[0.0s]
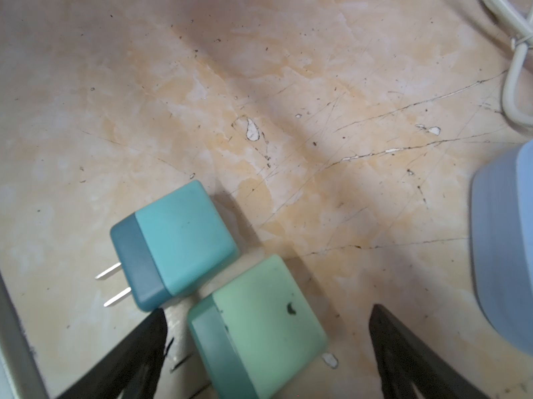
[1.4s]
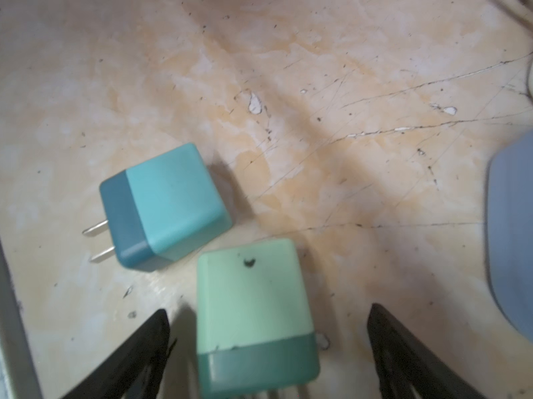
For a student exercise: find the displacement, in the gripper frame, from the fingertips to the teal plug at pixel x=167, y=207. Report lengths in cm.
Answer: 4.1 cm to the left, 4.3 cm up, 1.8 cm forward
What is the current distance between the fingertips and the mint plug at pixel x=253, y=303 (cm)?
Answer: About 2.2 cm
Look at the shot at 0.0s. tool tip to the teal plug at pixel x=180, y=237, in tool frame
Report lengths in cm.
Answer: 3.7 cm to the left, 2.9 cm up, 1.7 cm forward
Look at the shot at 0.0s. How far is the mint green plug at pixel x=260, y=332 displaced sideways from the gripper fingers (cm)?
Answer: 0.2 cm to the left
